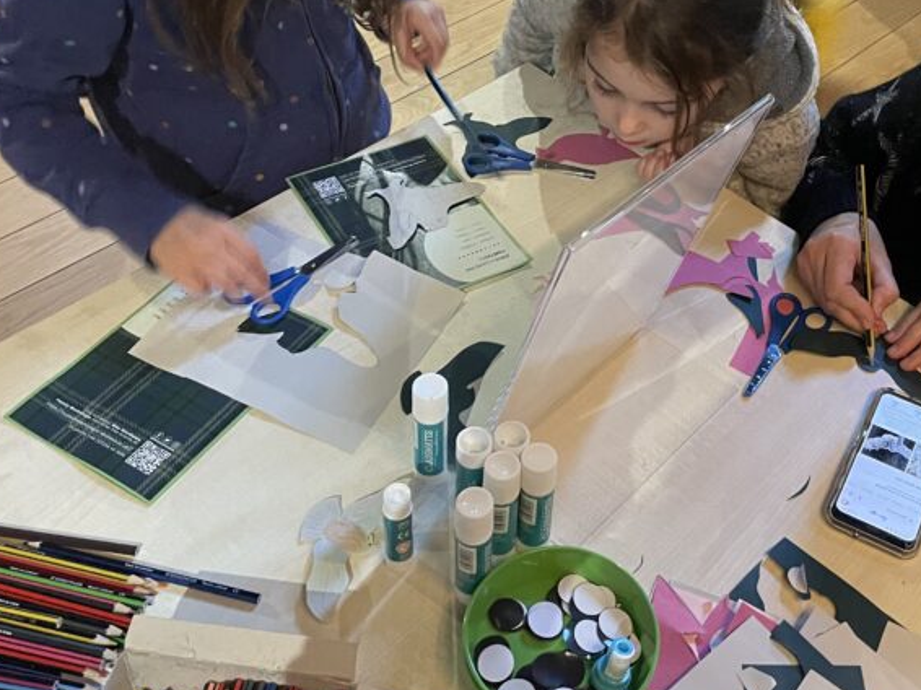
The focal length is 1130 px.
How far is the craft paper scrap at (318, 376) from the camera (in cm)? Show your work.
Edges: (164, 310), (385, 412)
Real span across the view ≈ 21.6 cm
Span in pixels = √((385 - 164)² + (412 - 310)²) = 243 px
Distance from the camera = focal length × real span / span in pixels = 1130 × 21.6 / 243 = 100.4 cm
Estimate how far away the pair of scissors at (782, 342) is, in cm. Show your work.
Edges: (742, 393), (823, 316)
Real span across the view ≈ 11.2 cm
Span in pixels = √((823 - 742)² + (393 - 316)²) = 112 px
Distance from the camera = focal length × real span / span in pixels = 1130 × 11.2 / 112 = 113.0 cm
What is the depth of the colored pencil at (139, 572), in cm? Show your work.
Edges: (37, 545), (261, 598)
Real span across the view ≈ 17.1 cm
Span in pixels = √((261 - 37)² + (598 - 545)²) = 230 px
Distance from the camera = focal length × real span / span in pixels = 1130 × 17.1 / 230 = 84.0 cm
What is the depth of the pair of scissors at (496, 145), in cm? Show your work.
Edges: (424, 68), (595, 175)
Real span across the view ≈ 22.3 cm
Span in pixels = √((595 - 424)² + (175 - 68)²) = 202 px
Distance from the camera = focal length × real span / span in pixels = 1130 × 22.3 / 202 = 124.7 cm
